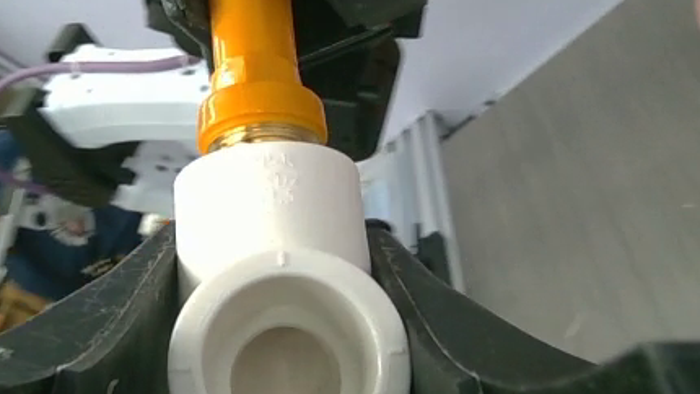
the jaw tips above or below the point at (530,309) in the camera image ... above
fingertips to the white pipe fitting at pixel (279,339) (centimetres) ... 4.5
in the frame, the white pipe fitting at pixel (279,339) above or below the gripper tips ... below
